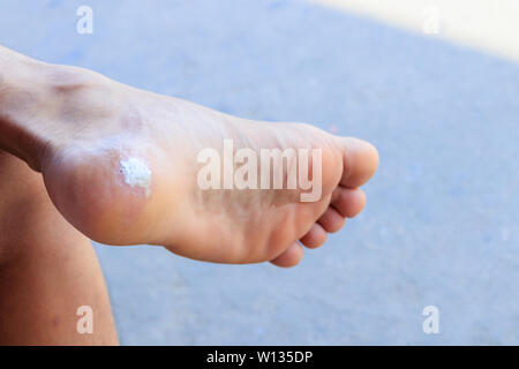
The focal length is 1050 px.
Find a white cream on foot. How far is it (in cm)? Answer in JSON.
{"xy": [136, 174], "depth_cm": 69.5}
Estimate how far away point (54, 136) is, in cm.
71.7
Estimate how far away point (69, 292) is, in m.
0.826
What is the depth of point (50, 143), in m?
0.712
